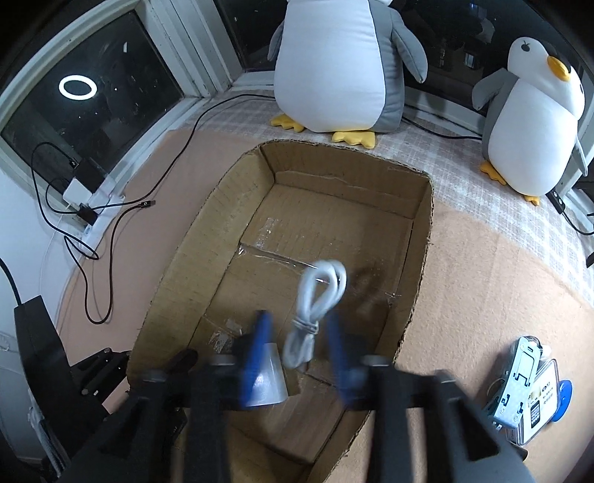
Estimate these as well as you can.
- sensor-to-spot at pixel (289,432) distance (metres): 0.15
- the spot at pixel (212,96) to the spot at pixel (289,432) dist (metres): 0.62
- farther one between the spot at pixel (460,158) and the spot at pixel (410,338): spot at pixel (460,158)
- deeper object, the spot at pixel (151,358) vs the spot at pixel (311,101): spot at pixel (311,101)
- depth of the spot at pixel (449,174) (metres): 0.22
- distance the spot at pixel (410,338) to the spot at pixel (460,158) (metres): 0.24
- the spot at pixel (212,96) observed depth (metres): 0.42
